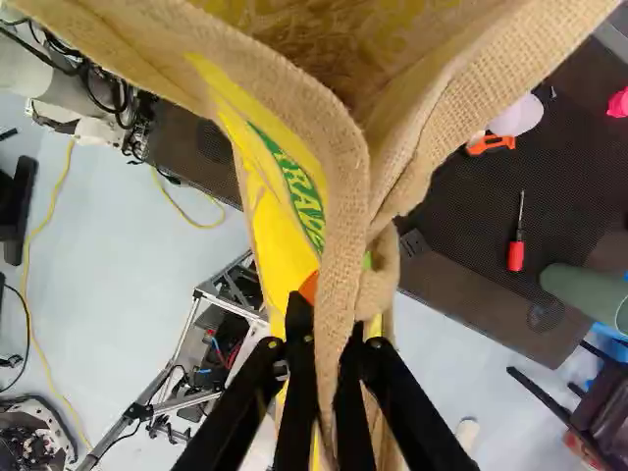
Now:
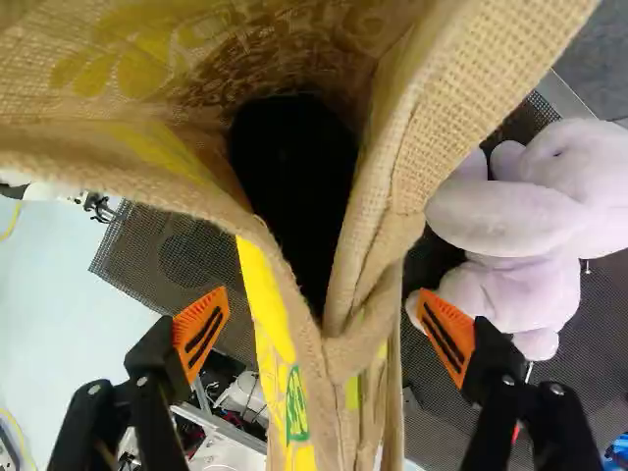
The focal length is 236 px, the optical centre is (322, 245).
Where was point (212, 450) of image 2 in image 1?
[257, 338]
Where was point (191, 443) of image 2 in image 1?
[238, 338]
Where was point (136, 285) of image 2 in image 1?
[180, 167]
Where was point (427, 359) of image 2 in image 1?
[428, 200]
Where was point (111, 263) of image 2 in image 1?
[159, 150]
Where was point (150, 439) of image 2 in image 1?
on the gripper
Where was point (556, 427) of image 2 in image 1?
on the gripper
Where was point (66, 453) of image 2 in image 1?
on the gripper
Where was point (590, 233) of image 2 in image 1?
out of view
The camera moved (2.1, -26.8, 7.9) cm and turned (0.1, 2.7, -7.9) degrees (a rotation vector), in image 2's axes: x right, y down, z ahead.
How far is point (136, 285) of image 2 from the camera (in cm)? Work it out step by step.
Same point in image 1: (180, 167)
Lens distortion: small
Corrected for the turn = (180, 167) rotated by (-0.1, -2.7, 7.9) degrees = (177, 145)
Shift in y = 145 - 285 = -140 px
Pixels from centre = 145 - 245 = -100 px
Depth = (focal length * move down - pixels from centre * move ahead) / shift = (236 * (-26.8) - (-100) * 7.9) / (-140) = (-6324.8 - (-790)) / (-140) = -5534.8 / (-140) = 39.5 cm
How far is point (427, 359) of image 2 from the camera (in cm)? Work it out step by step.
Same point in image 1: (428, 200)
Lens distortion: small
Corrected for the turn = (428, 200) rotated by (-0.1, -2.7, 7.9) degrees = (420, 215)
Shift in y = 215 - 359 = -144 px
Pixels from centre = 215 - 245 = -30 px
Depth = (focal length * move down - pixels from centre * move ahead) / shift = (236 * (-26.8) - (-30) * 7.9) / (-144) = (-6324.8 - (-237)) / (-144) = -6087.8 / (-144) = 42.3 cm
